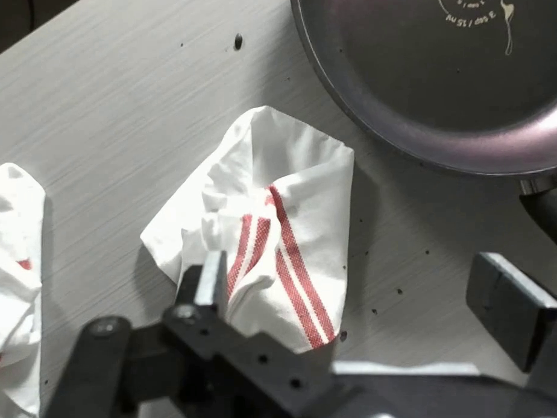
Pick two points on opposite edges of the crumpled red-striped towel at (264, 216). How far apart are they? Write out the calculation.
Actual size ≈ 15.4 cm
Endpoints: (199, 166), (347, 281)
Size in pixels = √((347 - 199)² + (281 - 166)²) = 187 px
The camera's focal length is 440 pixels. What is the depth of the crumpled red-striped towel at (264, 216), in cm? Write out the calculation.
Depth = focal length · actual size / size in pixels = 440 · 15.4 / 187 = 36.2 cm
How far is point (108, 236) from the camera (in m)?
0.38
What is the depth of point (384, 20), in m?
0.36
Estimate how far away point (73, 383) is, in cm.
8.7
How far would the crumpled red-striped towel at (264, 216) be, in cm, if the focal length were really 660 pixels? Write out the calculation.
Depth = focal length · actual size / size in pixels = 660 · 15.4 / 187 = 54.4 cm
